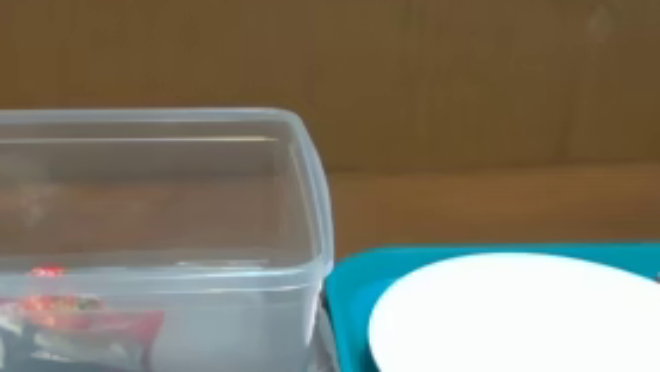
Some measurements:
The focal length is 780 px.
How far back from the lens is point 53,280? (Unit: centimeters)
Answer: approx. 26.2 centimeters
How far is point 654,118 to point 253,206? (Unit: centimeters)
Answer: approx. 37.8 centimeters
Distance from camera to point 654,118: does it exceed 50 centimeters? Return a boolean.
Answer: true
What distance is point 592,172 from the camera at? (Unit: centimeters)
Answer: approx. 65.5 centimeters
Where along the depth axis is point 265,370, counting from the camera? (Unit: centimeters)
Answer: approx. 29.4 centimeters
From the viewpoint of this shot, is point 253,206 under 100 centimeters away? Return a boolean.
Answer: true
